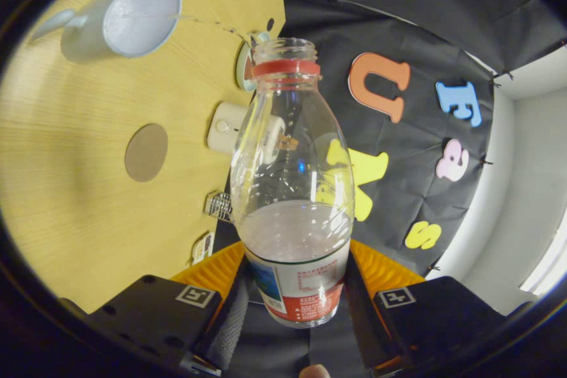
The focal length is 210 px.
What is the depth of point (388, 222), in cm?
93.8
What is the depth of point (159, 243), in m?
0.344
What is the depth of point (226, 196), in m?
0.612
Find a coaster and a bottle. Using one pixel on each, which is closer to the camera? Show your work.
Coaster: pixel (146, 151), depth ≈ 26.7 cm
Bottle: pixel (292, 177), depth ≈ 8.7 cm
Comparison: 8.7 < 26.7
Closer to the camera: bottle
